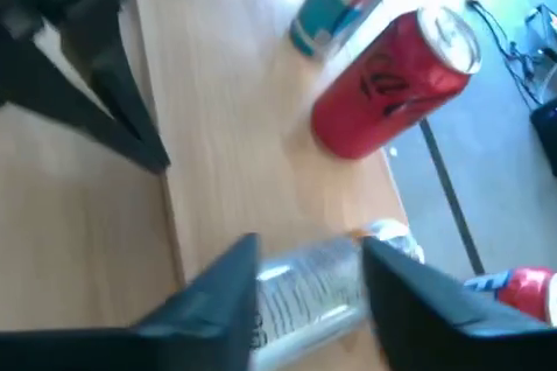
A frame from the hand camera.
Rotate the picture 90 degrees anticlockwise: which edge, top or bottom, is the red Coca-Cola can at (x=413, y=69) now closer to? top
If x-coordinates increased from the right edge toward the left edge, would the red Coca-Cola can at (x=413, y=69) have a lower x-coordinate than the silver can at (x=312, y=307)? yes
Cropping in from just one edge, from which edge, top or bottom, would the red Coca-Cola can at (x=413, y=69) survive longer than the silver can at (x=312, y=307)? bottom
